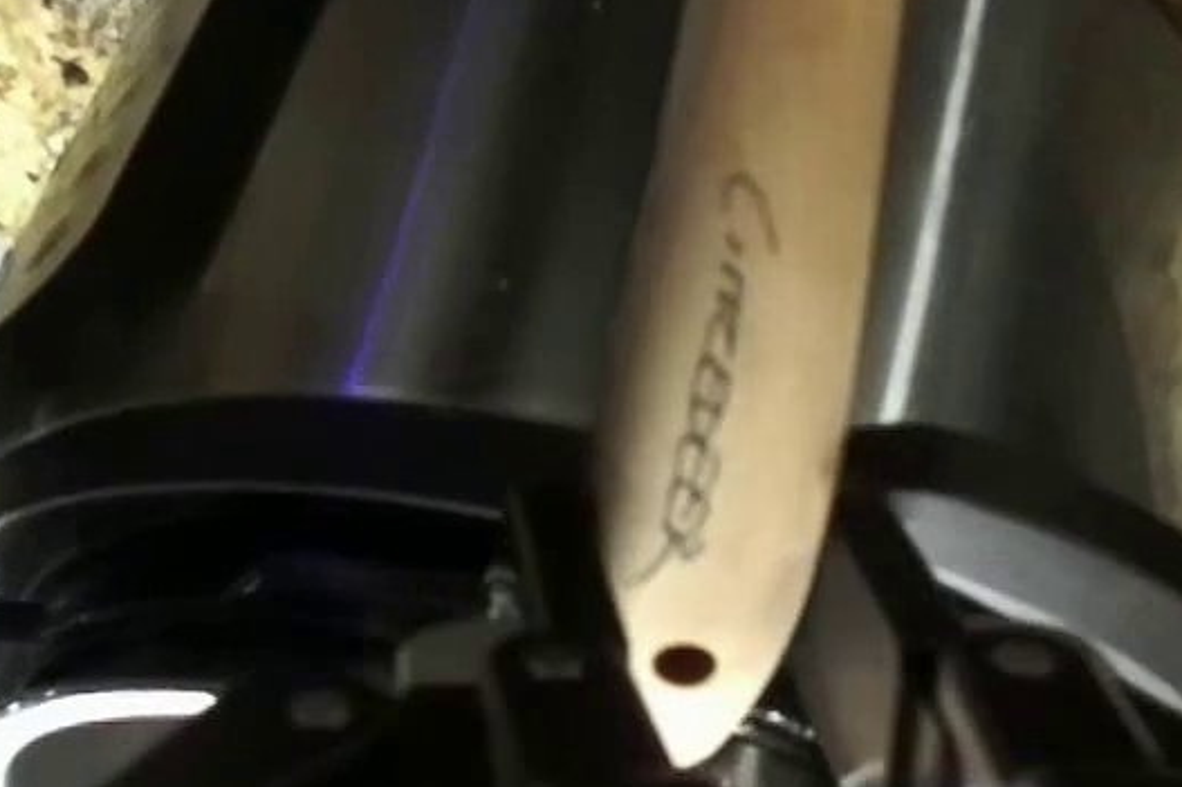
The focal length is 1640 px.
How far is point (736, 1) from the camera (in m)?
0.151
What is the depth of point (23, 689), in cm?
25.2
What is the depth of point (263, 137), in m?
0.265
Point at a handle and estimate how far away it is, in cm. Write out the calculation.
Location: (795, 79)
Endpoints: (650, 175), (877, 209)
Apparent size = √((877 - 650)² + (209 - 175)²) = 230 px
True size ≈ 2.1 cm
Distance = focal length · true size / apparent size = 1640 · 2.1 / 230 = 15.0 cm
